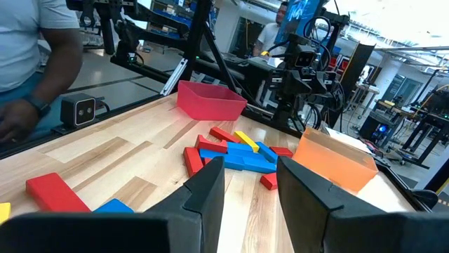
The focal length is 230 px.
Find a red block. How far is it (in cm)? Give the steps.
Location: (217, 133)
Edge pixels: (210, 129), (238, 143)
Apparent size = sqrt((238 - 210)^2 + (143 - 129)^2) = 31 px
Actual size ≈ 7.6 cm
Depth = focal length * actual size / apparent size = 230 * 7.6 / 31 = 56.4 cm
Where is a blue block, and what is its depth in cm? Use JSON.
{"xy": [114, 206], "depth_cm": 24.6}
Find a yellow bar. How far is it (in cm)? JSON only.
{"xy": [245, 140], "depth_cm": 55.6}
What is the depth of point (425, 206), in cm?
56.2
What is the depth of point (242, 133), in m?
0.58
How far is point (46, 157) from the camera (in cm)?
30.9
